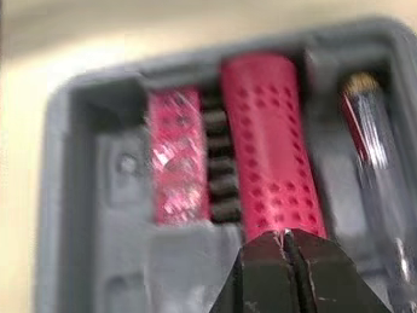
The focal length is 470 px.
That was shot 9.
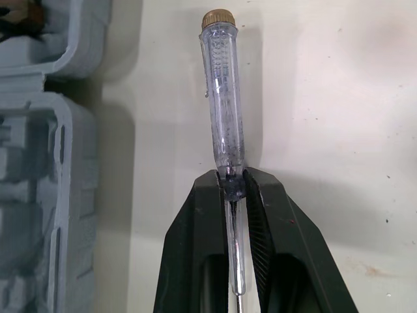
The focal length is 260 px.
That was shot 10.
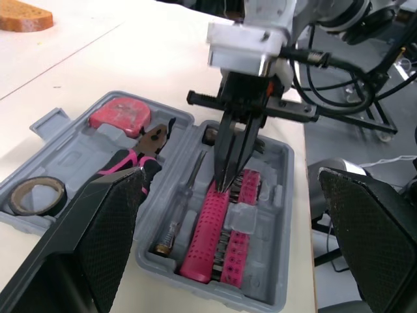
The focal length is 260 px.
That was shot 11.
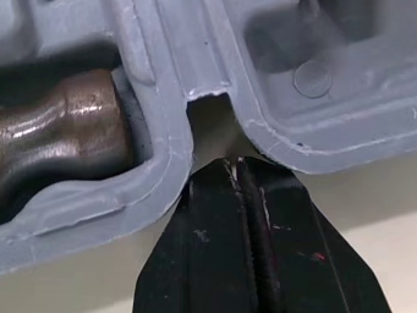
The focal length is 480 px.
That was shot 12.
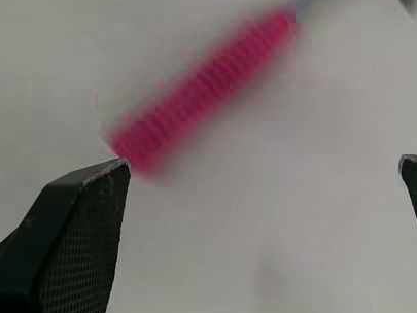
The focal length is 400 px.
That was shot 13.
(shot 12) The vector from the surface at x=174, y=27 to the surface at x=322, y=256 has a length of 4.6 centimetres.
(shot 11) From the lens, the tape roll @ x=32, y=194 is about 21.9 centimetres away.
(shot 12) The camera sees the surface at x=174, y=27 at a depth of 8.5 centimetres.
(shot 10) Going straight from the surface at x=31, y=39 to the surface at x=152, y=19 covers 5.4 centimetres.
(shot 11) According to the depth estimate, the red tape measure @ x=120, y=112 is 30.1 centimetres from the camera.
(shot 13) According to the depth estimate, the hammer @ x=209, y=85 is 16.9 centimetres from the camera.
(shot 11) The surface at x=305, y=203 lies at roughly 27.8 centimetres from the camera.
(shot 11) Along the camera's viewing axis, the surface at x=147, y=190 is 23.8 centimetres out.
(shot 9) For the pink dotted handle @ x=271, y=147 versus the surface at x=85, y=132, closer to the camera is the pink dotted handle @ x=271, y=147.
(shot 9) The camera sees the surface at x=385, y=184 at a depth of 12.9 centimetres.
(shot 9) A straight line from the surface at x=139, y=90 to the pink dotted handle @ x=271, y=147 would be 5.2 centimetres long.
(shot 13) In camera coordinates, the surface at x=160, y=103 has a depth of 16.8 centimetres.
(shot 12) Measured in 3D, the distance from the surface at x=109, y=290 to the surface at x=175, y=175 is 2.8 centimetres.
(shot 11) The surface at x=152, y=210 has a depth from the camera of 22.1 centimetres.
